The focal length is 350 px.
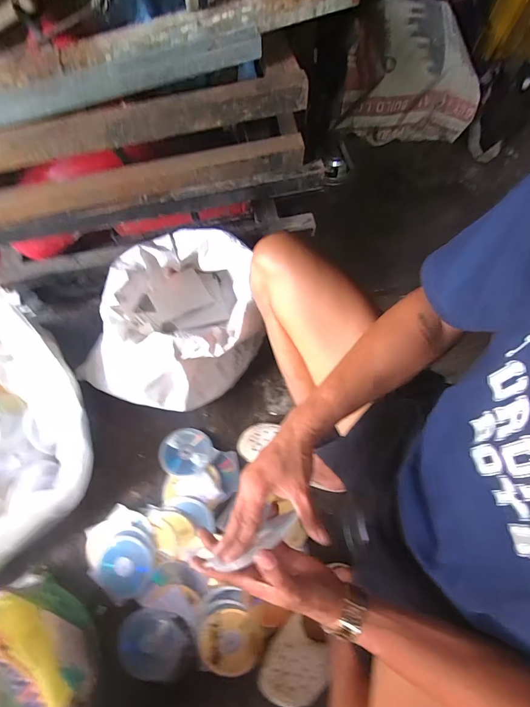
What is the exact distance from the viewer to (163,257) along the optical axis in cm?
75.4

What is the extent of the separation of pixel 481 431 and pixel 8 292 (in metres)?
0.999

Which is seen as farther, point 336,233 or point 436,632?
point 336,233

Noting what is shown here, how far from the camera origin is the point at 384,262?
112.9 cm

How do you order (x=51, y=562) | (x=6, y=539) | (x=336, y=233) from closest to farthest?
1. (x=6, y=539)
2. (x=51, y=562)
3. (x=336, y=233)

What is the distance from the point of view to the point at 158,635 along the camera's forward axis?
23.91 inches

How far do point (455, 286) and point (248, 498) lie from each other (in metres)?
0.316

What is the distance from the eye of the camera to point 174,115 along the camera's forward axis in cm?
59.7

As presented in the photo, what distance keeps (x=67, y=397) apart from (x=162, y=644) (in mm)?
511

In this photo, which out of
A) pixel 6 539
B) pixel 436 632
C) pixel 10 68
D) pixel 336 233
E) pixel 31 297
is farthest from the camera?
pixel 336 233

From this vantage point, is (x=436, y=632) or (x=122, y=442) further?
(x=122, y=442)

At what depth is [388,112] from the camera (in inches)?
46.17

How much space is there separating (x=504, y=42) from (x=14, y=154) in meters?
1.593

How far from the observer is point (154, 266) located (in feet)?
2.523

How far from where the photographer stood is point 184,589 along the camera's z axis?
64.2 centimetres

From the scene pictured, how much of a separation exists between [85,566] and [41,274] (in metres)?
0.642

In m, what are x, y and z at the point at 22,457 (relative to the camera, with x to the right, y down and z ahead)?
(-0.469, 0.204, 0.617)

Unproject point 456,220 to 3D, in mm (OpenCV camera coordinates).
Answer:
(580, -393, 1203)

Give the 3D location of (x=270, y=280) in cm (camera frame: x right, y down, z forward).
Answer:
(0.4, -10.4, 55.0)

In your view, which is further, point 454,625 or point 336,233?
point 336,233

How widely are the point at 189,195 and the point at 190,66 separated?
182mm

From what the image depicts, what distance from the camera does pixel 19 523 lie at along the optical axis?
0.486m

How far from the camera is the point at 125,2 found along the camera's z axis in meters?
0.677
